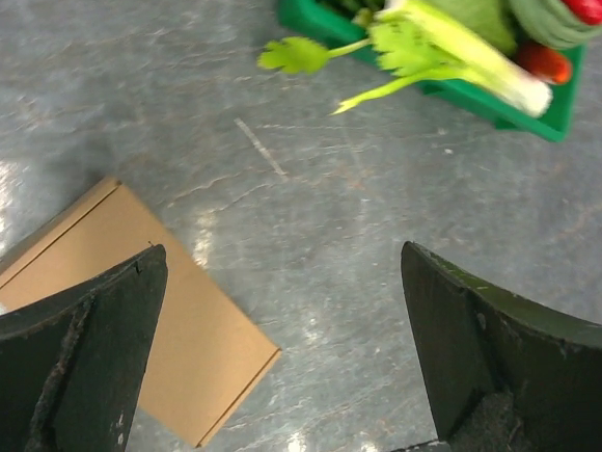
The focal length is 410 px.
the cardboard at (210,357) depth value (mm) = 288
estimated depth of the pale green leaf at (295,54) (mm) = 316
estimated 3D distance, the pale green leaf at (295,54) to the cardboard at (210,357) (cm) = 23.5
